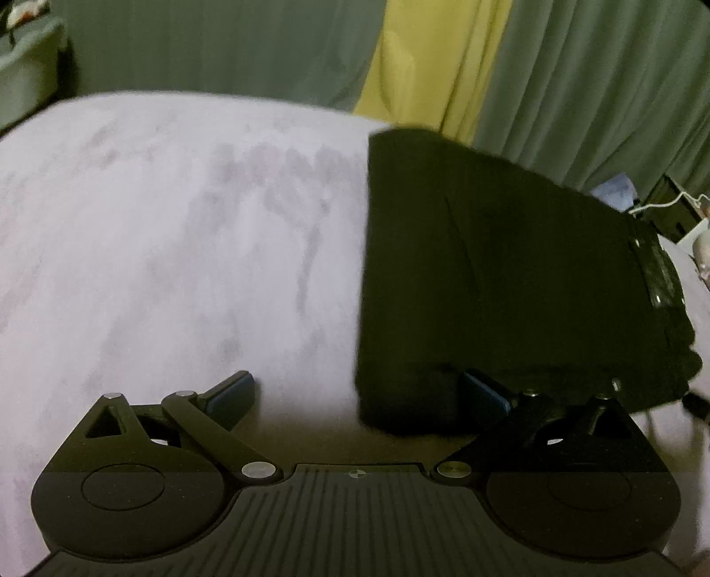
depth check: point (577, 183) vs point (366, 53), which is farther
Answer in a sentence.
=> Point (577, 183) is deeper.
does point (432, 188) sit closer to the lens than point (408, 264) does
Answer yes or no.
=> No
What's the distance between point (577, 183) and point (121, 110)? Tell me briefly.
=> Best guess: 140.8 cm.
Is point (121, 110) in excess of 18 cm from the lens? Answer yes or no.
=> Yes
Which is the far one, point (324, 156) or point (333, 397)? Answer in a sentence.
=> Point (324, 156), it's more distant.
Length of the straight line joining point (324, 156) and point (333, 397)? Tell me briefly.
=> About 22.0 cm, straight-line.
